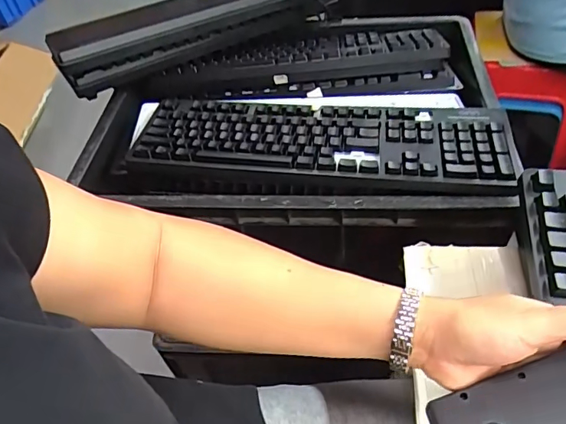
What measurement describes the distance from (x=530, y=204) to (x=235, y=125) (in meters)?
0.34

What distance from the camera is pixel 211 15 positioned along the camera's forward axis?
0.67 metres

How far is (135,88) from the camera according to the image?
684mm

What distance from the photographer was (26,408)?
16.8 cm

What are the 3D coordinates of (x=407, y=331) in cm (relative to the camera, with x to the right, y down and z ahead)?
(8.3, 8.0, 31.7)

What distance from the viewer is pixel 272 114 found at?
1.994 feet

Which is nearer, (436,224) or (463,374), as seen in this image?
(463,374)

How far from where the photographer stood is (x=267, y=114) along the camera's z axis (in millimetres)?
605

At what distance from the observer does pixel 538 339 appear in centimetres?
28.7

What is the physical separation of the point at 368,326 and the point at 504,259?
9.86 inches

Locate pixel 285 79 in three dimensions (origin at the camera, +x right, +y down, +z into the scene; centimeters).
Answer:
(0.4, -19.4, 70.3)

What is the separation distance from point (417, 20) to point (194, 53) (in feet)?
1.22

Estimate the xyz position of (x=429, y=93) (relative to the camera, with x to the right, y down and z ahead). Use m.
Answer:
(0.205, -0.166, 0.659)

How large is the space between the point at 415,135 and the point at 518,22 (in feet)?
2.25

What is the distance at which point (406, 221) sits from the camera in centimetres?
54.4

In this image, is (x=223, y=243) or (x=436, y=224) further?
(x=436, y=224)

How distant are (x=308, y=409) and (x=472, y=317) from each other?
0.864 feet

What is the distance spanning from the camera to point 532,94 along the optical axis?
42.33 inches

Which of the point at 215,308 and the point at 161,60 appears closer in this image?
the point at 215,308

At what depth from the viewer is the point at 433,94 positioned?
2.166ft

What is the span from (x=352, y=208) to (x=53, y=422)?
394 mm

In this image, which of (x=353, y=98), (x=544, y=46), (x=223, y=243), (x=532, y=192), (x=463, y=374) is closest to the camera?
(x=463, y=374)

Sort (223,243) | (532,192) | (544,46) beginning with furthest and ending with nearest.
(544,46)
(532,192)
(223,243)
